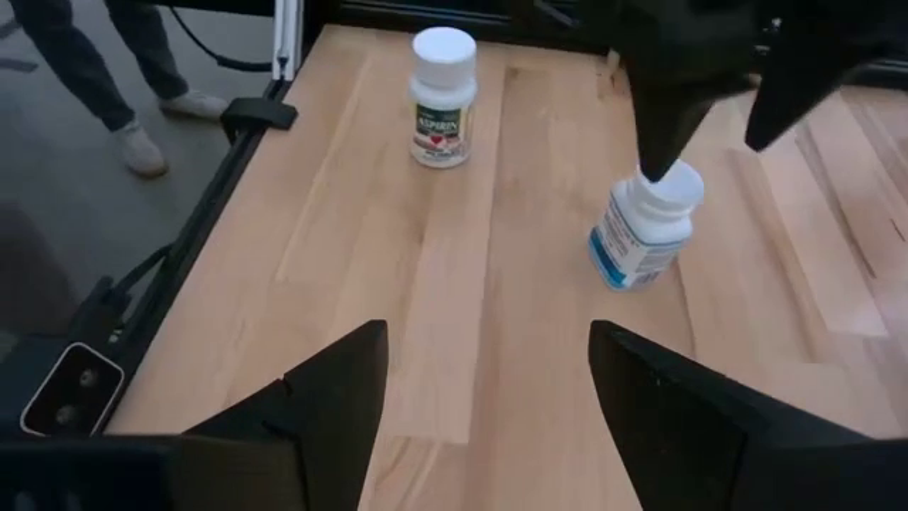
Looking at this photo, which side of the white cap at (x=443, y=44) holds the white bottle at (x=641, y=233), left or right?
right
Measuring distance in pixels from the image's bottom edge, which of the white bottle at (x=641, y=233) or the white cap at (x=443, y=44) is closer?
the white bottle
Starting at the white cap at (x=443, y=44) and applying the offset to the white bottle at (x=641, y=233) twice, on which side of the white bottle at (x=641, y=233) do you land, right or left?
right
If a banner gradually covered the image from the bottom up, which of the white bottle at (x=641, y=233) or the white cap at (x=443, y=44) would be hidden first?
the white bottle
